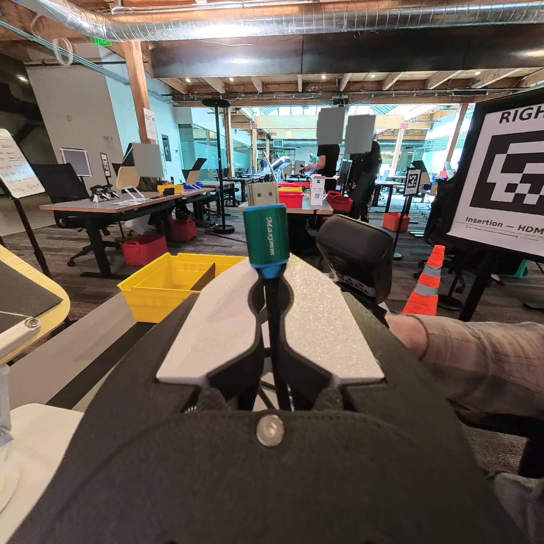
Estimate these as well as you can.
Point (522,459): more than 70 centimetres from the lens or not?
no
How far into the scene is point (31,253), counting from the camera?
299.2 centimetres
the depth at point (61,378)?
39.8 centimetres
Estimate depth: point (534,340).
25.0 centimetres
Is the camera more than 10 centimetres away from point (512,419)?
yes
